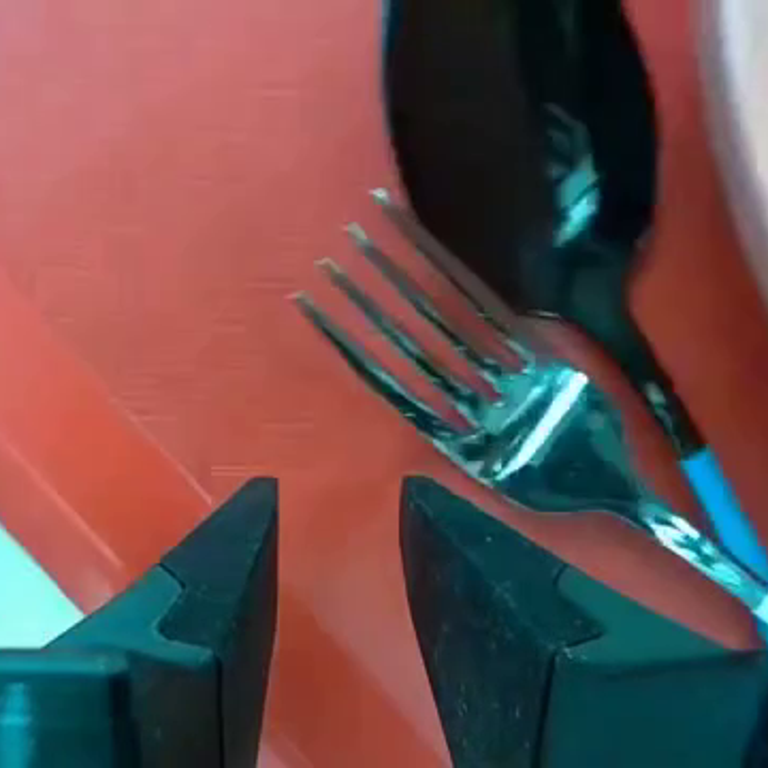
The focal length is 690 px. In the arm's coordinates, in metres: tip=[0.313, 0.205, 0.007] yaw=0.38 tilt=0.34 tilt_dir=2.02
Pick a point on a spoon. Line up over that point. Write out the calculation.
Spoon: at (519, 150)
Where the gripper would land: (342, 496)
Gap right in the picture ≈ 0.028 m
Gap up in the picture ≈ 0.058 m
Picture right, in the arm's axes = (cos(yaw), sin(yaw)) = (cos(0.38), sin(0.38)) = (0.929, 0.371)
Picture up, in the arm's axes = (-sin(yaw), cos(yaw)) = (-0.371, 0.929)
Move = gap right × picture right + gap up × picture up = 0.028 × (0.929, 0.371) + 0.058 × (-0.371, 0.929) = (0.004, 0.064) m
New position = tip + move = (0.313, 0.205) + (0.004, 0.064) = (0.317, 0.269) m
Distance to move = √(0.004² + 0.064²) = 0.064 m
Already lined up (within 0.02 m)? 0.064 ≥ 0.02, so no
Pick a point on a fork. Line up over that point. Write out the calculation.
Fork: at (532, 432)
Where the gripper would land: (342, 496)
Gap right in the picture ≈ 0.031 m
Gap up in the picture ≈ 0.011 m
Picture right, in the arm's axes = (cos(yaw), sin(yaw)) = (cos(0.38), sin(0.38)) = (0.929, 0.371)
Picture up, in the arm's axes = (-sin(yaw), cos(yaw)) = (-0.371, 0.929)
Move = gap right × picture right + gap up × picture up = 0.031 × (0.929, 0.371) + 0.011 × (-0.371, 0.929) = (0.025, 0.022) m
New position = tip + move = (0.313, 0.205) + (0.025, 0.022) = (0.338, 0.227) m
Distance to move = √(0.025² + 0.022²) = 0.033 m
Already lined up (within 0.02 m)? 0.033 ≥ 0.02, so no
